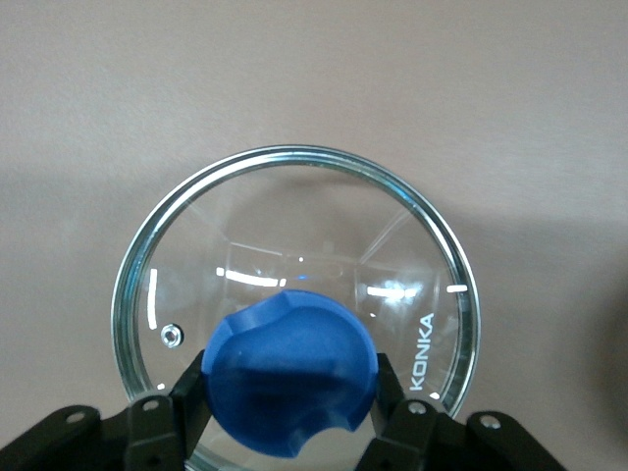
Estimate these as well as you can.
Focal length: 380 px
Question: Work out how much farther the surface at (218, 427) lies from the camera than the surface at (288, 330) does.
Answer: That's about 88mm.

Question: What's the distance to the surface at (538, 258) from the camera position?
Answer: Roughly 253mm from the viewpoint.

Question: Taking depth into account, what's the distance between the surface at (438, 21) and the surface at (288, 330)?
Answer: 215mm

